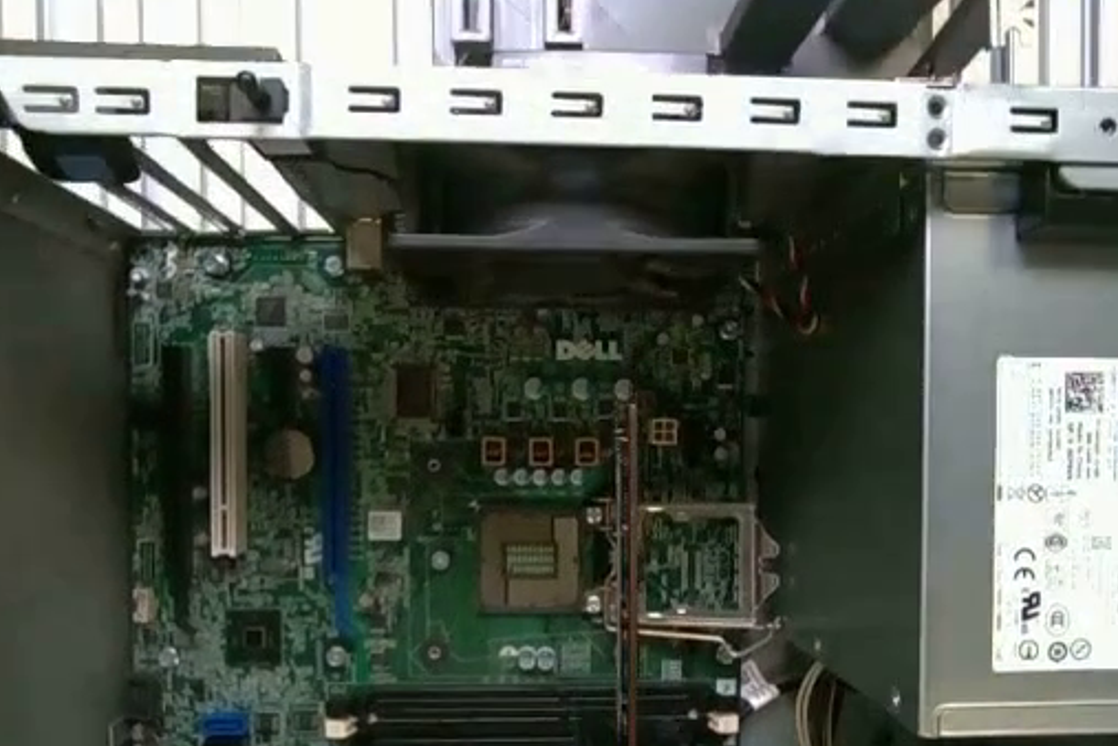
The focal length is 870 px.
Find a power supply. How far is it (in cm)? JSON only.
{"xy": [1059, 510], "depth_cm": 21.5}
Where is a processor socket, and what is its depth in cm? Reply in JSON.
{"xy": [528, 563], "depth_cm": 35.3}
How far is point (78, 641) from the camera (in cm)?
31.1
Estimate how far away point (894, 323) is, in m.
0.230
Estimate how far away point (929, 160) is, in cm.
19.8
